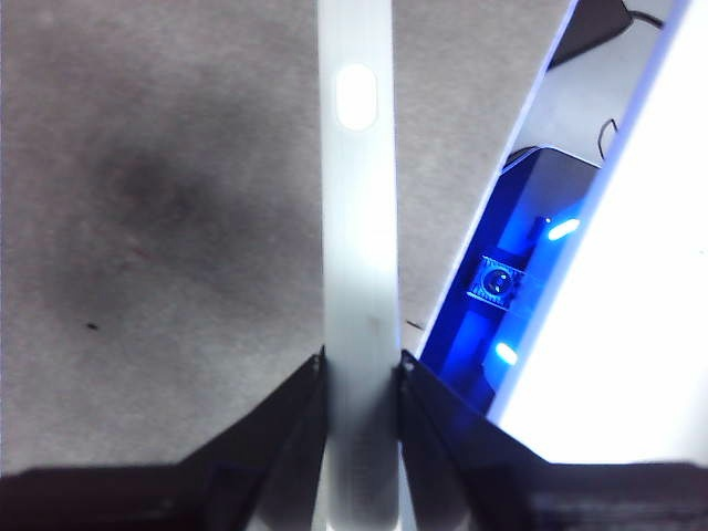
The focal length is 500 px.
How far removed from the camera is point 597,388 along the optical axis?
24.7 cm

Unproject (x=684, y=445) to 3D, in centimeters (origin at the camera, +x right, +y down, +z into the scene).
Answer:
(16.0, 8.9, 25.0)

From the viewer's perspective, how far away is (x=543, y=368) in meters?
0.247

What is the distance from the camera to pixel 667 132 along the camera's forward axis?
248mm

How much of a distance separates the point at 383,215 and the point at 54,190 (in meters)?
0.208

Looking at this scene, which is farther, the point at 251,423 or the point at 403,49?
the point at 403,49

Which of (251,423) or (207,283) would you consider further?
(207,283)

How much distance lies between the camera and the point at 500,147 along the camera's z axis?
0.815 ft

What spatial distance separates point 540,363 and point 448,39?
0.166 meters

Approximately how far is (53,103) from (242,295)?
13.6 cm

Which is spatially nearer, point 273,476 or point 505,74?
point 273,476

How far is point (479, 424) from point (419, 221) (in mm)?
165

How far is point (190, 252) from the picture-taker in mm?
249

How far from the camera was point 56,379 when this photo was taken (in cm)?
24.8

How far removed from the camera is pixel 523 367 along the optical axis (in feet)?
0.813

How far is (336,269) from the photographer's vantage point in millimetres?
117

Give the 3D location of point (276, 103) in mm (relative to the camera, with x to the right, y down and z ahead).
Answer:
(-43, -81, 251)

